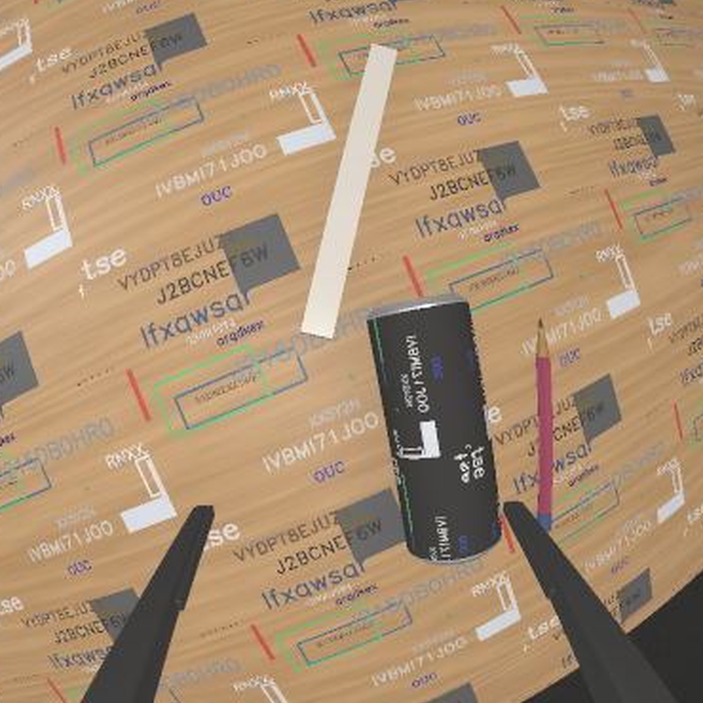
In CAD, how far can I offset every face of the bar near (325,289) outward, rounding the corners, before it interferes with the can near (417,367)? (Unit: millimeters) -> 17
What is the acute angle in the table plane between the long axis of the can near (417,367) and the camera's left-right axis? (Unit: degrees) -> 79
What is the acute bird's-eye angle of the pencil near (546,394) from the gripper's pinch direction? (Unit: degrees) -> 86
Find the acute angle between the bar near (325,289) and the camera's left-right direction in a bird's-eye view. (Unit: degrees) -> 78
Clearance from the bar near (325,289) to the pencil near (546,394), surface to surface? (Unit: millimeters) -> 122
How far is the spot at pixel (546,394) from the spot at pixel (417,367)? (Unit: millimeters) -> 105
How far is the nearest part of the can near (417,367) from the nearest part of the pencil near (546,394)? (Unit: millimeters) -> 44
